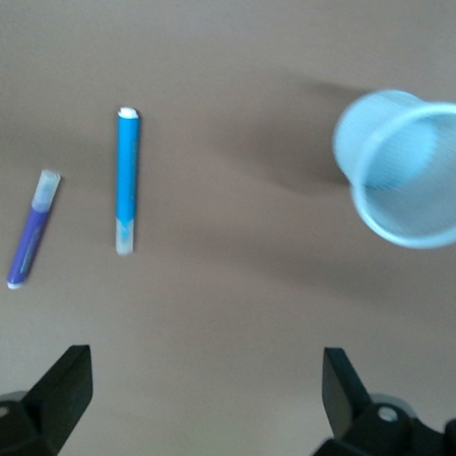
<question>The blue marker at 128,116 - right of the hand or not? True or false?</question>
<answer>False.</answer>
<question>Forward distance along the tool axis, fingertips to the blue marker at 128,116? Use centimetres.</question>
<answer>Around 16.2 cm.</answer>
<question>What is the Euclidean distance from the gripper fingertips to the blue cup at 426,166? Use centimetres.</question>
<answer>Around 24.9 cm.</answer>
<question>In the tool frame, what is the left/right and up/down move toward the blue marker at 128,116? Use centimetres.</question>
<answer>7.4 cm left, 11.9 cm up.</answer>
